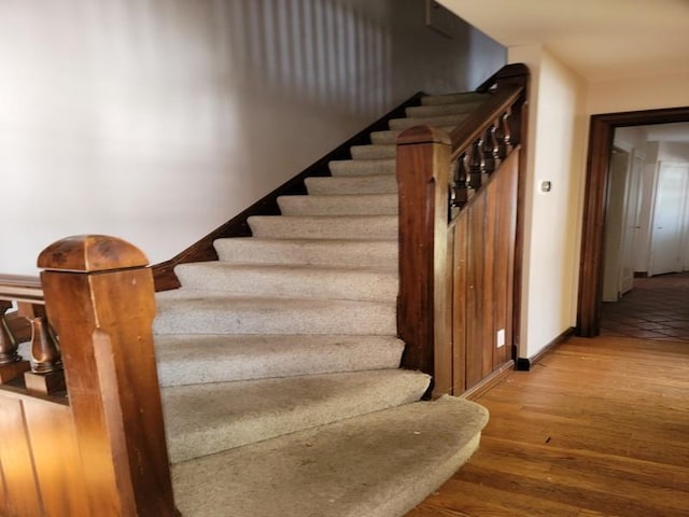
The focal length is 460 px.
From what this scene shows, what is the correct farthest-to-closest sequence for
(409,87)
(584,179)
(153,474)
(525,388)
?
(409,87), (584,179), (525,388), (153,474)

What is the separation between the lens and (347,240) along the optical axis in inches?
103

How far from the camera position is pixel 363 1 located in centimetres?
381

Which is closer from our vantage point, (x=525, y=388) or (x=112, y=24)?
(x=112, y=24)

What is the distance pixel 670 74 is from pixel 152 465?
418 cm

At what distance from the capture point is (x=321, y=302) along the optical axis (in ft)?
7.27

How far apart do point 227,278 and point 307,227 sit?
0.61 meters

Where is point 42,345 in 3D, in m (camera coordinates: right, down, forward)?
(-0.72, 0.21, 1.09)

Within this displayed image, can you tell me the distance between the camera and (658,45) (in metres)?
2.79

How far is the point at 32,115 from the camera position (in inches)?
75.0

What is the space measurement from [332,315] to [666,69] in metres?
3.17

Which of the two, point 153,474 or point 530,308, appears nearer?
point 153,474

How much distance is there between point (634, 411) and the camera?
2.44 meters

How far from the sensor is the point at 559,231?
3514 mm

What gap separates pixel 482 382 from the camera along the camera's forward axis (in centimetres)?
269

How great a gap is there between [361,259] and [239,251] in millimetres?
770

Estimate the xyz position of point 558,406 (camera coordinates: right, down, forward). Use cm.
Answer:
(117, 81, 252)

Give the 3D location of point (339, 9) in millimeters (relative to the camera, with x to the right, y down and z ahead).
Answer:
(-38, -1931, 3557)

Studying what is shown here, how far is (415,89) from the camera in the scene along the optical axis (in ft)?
15.0

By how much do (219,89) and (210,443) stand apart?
2018mm

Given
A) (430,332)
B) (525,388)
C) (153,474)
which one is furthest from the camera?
(525,388)

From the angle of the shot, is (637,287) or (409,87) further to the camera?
(637,287)

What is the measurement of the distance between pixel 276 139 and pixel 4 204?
1657 mm
